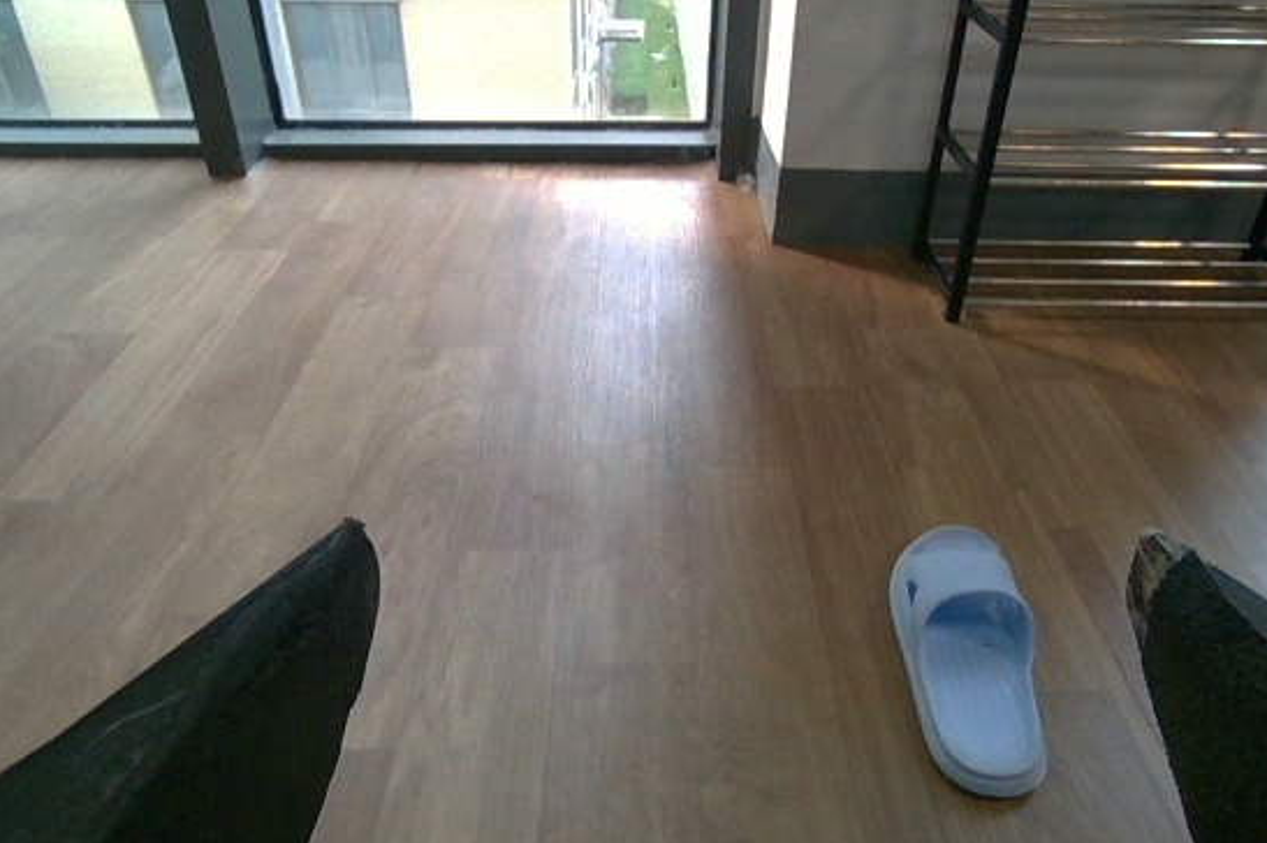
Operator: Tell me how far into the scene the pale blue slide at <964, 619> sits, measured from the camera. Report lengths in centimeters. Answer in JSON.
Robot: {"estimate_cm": 72.5}
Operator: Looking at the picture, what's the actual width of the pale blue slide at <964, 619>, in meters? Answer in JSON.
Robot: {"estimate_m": 0.101}
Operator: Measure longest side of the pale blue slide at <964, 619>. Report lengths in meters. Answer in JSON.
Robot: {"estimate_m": 0.217}
